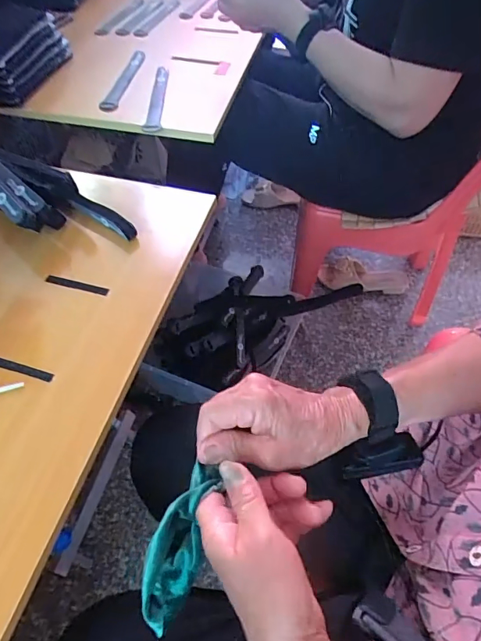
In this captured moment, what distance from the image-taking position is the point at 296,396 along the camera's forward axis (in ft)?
1.162

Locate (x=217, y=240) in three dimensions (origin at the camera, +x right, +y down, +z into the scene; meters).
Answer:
(-0.064, -0.221, 1.212)

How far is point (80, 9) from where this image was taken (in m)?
0.869

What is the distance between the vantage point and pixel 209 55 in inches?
28.78

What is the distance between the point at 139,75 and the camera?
0.684 metres

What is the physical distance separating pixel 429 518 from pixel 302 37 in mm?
633

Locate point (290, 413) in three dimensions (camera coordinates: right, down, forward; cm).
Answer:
(3.8, 7.0, 33.1)

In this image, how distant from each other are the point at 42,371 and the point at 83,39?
2.116 ft

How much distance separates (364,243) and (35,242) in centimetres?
57.4

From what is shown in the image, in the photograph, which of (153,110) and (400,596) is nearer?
(400,596)

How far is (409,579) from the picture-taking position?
35.6 centimetres

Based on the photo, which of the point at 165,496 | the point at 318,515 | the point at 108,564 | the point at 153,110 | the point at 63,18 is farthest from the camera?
the point at 63,18

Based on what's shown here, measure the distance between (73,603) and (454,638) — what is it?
26.16 inches

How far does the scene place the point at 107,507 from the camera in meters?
0.813

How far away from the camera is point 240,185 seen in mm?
1337

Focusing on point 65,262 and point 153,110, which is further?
point 153,110

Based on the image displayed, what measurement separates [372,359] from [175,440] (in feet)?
2.100

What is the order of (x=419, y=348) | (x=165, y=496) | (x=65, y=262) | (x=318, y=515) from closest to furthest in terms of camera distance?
(x=318, y=515) < (x=165, y=496) < (x=65, y=262) < (x=419, y=348)

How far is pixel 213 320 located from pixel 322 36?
49.0cm

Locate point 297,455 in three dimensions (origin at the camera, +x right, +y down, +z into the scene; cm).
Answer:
(4.4, 10.3, 33.3)

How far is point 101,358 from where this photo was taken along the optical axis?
439 mm

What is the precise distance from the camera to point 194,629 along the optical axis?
0.370 m

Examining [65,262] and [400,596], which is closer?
[400,596]
